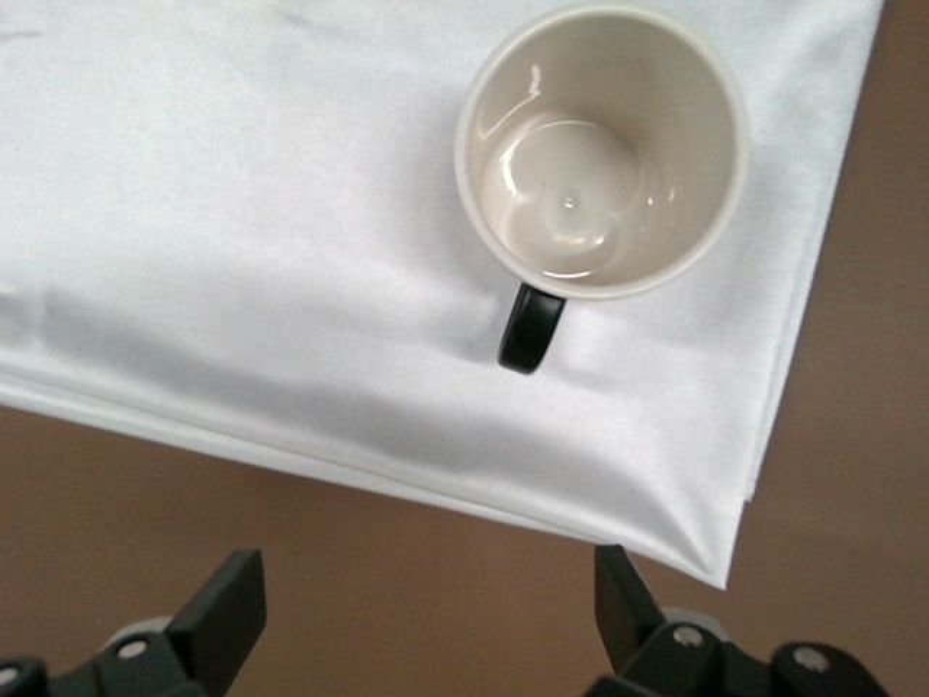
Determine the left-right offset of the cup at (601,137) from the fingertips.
Just about 0.074 meters right.

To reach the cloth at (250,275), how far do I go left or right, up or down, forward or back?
Move the gripper 0.093 meters left, 0.083 meters up and 0.117 meters forward.

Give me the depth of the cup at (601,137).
I'd say 0.259 meters.

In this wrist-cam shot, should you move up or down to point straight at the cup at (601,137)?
In the picture, up.

